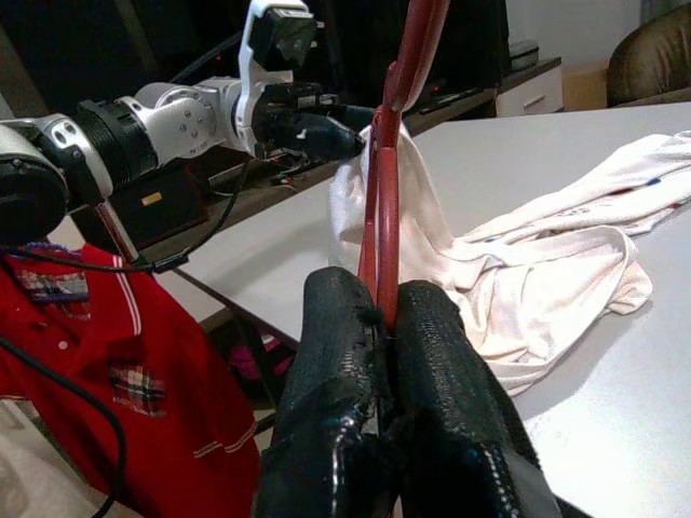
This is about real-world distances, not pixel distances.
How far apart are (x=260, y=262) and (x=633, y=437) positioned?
413 millimetres

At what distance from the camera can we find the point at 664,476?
0.630 feet

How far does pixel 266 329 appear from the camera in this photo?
16.34 inches

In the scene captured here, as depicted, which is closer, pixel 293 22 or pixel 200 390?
pixel 293 22

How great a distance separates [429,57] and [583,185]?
411mm

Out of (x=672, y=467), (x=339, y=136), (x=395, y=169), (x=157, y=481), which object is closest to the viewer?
(x=395, y=169)

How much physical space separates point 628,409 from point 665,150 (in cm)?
32.1

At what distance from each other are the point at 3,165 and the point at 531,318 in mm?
330

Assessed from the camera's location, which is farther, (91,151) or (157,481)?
(157,481)

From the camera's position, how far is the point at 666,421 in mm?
212

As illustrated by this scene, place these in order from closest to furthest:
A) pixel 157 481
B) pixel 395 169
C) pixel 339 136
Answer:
pixel 395 169
pixel 339 136
pixel 157 481

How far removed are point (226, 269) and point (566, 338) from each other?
15.81 inches

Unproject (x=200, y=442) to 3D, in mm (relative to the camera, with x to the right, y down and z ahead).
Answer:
(-187, 240, 564)

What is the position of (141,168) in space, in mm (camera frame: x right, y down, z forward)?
(-161, -71, 344)

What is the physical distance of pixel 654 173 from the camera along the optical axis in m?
0.413

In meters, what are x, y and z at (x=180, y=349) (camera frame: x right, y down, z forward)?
(-0.210, 0.117, 0.560)

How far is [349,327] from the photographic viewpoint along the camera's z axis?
0.069 metres

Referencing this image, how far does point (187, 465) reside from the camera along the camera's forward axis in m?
0.552

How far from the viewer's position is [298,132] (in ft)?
1.091

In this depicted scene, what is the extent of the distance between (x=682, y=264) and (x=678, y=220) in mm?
82

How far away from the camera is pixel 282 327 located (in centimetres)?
38.2

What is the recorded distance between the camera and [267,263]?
0.526 metres

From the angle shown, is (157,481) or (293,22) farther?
(157,481)
